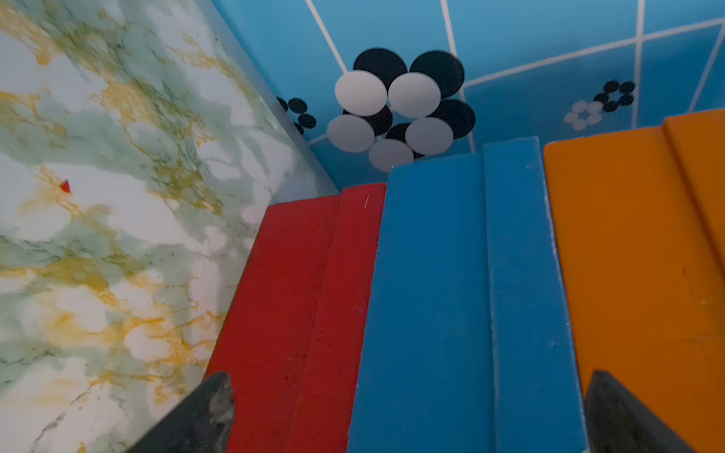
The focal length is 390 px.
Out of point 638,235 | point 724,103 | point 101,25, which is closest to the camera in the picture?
point 638,235

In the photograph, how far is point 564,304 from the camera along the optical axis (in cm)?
21.2

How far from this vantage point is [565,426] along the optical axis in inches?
7.31

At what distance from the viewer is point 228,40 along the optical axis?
1.136ft

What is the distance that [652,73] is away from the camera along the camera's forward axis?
1.066 feet

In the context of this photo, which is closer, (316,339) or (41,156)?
(41,156)

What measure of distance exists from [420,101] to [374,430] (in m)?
0.288

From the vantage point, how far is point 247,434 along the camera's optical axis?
26.3 centimetres

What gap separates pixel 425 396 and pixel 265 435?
103mm

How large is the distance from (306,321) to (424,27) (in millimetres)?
252

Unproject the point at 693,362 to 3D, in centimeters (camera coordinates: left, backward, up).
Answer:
(-15.9, -17.9, -6.1)

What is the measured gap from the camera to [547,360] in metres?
0.202

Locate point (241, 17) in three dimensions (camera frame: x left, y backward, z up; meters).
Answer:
(0.111, -0.355, 0.185)

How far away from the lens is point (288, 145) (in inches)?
16.05

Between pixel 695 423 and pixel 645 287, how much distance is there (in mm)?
61

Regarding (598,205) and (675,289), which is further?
(598,205)

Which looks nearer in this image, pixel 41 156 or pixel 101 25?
pixel 41 156

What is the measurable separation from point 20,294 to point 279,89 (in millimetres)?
278

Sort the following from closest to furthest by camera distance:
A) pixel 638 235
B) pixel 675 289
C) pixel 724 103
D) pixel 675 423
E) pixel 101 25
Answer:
pixel 675 423, pixel 675 289, pixel 638 235, pixel 101 25, pixel 724 103

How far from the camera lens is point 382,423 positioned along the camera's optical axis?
0.741ft

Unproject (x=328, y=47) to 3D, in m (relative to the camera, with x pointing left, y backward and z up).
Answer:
(0.031, -0.364, 0.164)

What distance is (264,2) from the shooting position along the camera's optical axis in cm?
34.0

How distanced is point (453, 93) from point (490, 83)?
0.038m
